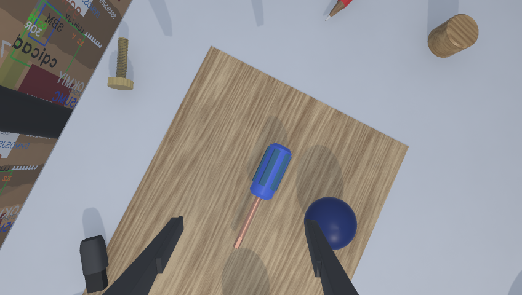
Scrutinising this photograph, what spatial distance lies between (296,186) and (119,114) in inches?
6.54

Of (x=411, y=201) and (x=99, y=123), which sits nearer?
(x=99, y=123)

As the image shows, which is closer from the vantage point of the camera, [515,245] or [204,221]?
[204,221]

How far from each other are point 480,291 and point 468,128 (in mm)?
156

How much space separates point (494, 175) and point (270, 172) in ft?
0.737

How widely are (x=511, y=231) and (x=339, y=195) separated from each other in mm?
177

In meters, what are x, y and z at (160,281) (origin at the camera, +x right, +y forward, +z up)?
(-0.085, 0.243, -0.113)

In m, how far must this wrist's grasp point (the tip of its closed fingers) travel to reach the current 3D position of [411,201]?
0.191

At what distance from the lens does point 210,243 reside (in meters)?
0.249

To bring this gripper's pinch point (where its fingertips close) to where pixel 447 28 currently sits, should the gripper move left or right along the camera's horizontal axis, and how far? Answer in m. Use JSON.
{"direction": "right", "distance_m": 0.174}

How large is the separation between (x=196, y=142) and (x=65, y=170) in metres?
0.110

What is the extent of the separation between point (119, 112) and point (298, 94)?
15.8 cm

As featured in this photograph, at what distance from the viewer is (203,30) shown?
0.845ft

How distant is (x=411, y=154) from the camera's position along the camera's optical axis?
0.894 feet

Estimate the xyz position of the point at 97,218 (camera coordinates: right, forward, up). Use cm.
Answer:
(-13.6, 24.1, -6.0)

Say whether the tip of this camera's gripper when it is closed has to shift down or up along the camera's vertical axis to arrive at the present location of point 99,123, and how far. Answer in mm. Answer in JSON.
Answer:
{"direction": "up", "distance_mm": 61}

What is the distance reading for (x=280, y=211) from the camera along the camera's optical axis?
256mm

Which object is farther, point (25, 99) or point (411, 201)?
point (25, 99)

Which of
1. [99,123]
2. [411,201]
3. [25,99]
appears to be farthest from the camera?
[25,99]

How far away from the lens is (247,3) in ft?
0.863

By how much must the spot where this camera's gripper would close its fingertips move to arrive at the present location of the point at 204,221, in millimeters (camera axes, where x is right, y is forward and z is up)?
(-40, 95, -24)

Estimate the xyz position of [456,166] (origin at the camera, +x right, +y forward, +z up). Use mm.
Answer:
(188, 277, -19)

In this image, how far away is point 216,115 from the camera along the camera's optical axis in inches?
10.02

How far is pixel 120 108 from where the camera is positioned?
24.7 cm

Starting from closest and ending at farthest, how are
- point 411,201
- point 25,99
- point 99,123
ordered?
point 99,123
point 411,201
point 25,99

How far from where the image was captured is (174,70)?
0.253 meters

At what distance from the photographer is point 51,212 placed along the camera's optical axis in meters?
0.237
